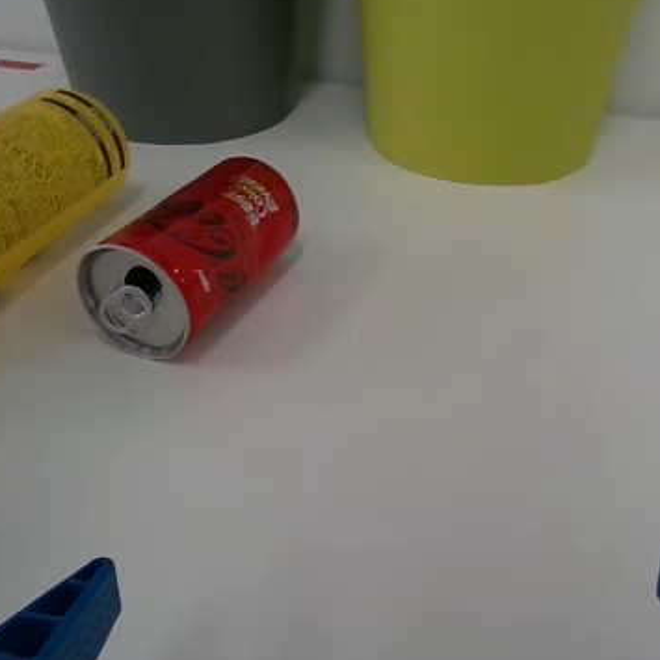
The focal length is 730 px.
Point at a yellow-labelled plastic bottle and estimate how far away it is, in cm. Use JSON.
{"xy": [21, 194], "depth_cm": 32.9}
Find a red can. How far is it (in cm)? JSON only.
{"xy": [190, 251], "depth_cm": 29.1}
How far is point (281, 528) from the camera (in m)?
0.24
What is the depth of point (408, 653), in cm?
20.6
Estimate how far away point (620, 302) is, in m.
0.36
